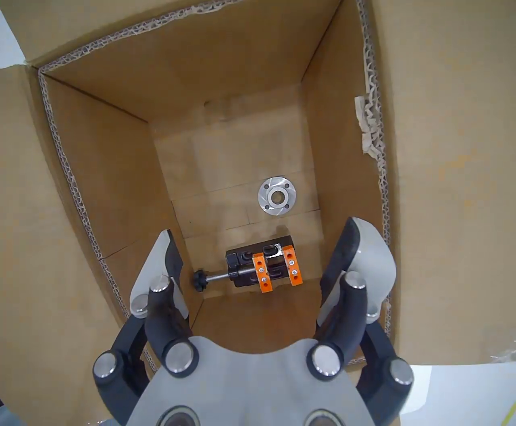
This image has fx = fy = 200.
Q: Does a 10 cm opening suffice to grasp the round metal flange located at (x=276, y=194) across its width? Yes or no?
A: Yes
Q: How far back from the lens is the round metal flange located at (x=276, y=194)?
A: 288 mm
